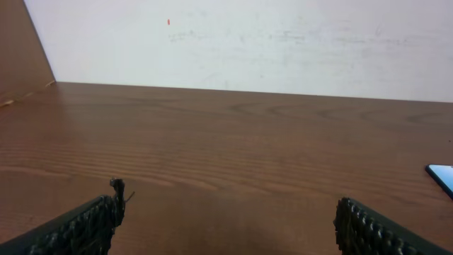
fingertip approach offset of the phone:
212 mm
TCP lateral offset to the phone:
325 mm right
